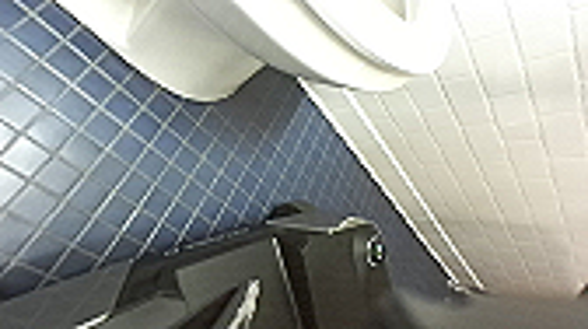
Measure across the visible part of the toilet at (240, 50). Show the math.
True span ≈ 53.2 cm
Edges: (117, 50), (446, 50)
Span in pixels = 446 − 117 = 329 px
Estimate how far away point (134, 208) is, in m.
0.566
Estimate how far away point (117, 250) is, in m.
0.537
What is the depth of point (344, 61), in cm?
34.9
